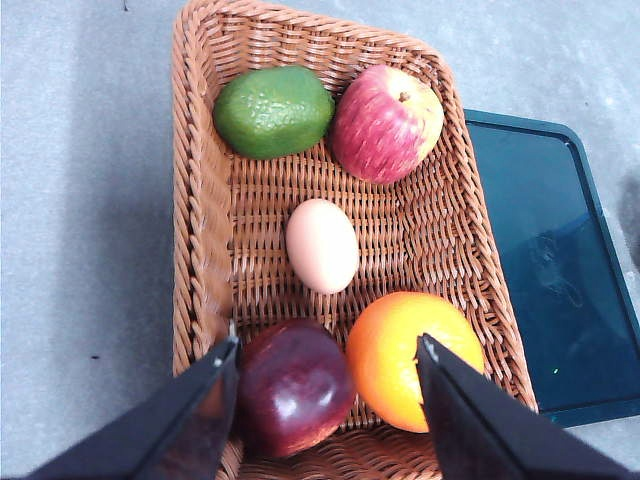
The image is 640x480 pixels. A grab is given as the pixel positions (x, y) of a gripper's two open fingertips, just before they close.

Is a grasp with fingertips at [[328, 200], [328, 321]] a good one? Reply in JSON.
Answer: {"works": true}

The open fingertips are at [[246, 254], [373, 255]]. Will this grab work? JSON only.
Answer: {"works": true}

